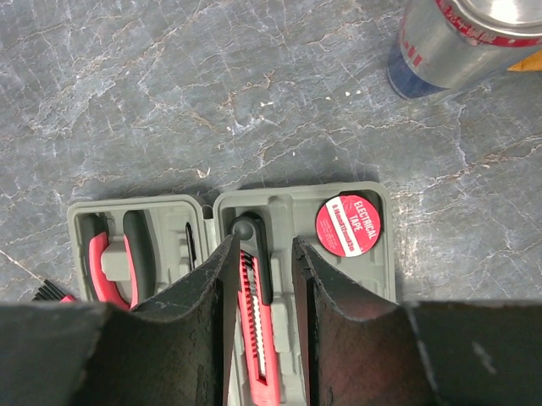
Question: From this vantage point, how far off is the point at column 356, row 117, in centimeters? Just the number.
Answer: 23.0

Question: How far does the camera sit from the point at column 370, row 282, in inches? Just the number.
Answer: 9.3

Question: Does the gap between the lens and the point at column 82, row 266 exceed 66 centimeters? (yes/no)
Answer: no

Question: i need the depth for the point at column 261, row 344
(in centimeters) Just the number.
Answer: 25.4

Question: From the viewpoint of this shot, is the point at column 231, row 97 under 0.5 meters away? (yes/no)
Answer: yes

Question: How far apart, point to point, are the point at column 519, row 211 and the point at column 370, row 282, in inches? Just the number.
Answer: 4.2

